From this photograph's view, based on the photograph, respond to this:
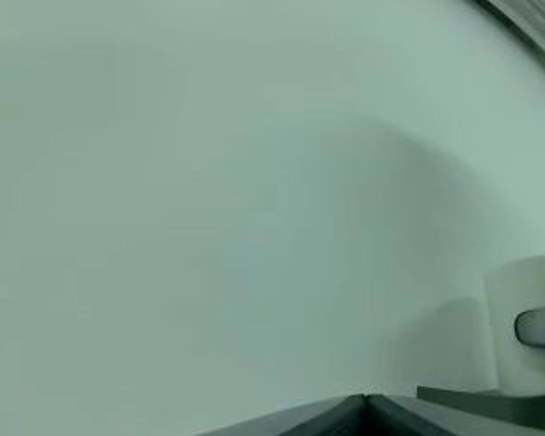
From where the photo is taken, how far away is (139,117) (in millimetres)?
209

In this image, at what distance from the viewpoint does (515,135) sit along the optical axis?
0.346 m

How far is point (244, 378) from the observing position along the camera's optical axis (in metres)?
0.147

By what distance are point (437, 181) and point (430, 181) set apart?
0.034 ft

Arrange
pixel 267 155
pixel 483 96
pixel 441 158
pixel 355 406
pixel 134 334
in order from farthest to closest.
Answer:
1. pixel 483 96
2. pixel 441 158
3. pixel 267 155
4. pixel 134 334
5. pixel 355 406

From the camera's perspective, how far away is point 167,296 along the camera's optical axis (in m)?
0.161

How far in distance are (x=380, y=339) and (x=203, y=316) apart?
4.78 inches

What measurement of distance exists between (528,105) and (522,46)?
84.7 cm

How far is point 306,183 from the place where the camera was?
0.684ft

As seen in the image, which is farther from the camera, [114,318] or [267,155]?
[267,155]

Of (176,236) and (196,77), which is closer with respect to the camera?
(176,236)

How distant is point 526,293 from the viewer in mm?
129

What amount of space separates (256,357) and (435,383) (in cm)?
14.3

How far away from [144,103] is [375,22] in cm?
36.1

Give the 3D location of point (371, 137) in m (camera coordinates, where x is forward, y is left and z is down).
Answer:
(0.244, -0.091, -0.080)

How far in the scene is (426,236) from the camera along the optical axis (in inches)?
8.26

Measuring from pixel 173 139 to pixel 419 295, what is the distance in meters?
0.225

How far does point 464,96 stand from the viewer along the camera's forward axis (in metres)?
0.339

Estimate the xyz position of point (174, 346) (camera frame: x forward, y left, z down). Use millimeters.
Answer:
(150, 60, 72)

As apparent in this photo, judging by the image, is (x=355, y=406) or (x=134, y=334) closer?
(x=355, y=406)

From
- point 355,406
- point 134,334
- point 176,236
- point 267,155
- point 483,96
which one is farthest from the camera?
point 483,96

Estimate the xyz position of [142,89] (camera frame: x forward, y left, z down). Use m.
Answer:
(0.221, 0.110, -0.105)

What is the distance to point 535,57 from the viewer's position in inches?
33.56
